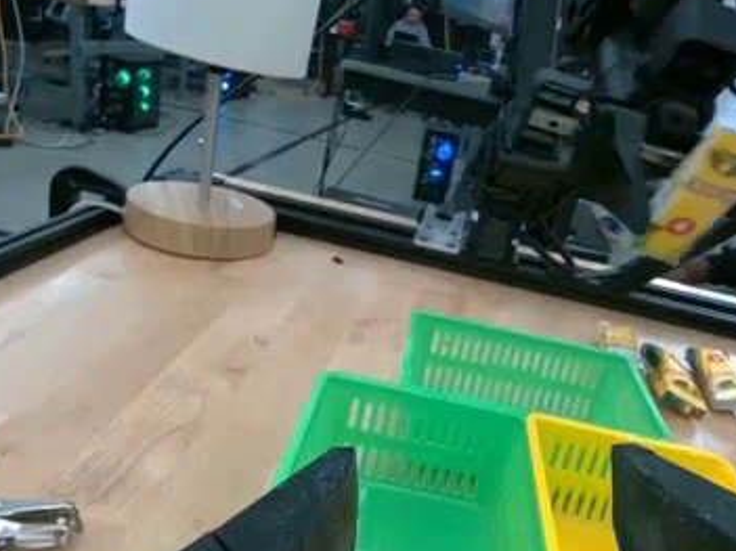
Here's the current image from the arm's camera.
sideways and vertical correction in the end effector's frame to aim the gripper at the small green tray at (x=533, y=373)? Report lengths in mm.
Right: 70 millimetres; down: 120 millimetres

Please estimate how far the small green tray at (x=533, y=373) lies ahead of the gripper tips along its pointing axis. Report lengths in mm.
344 millimetres

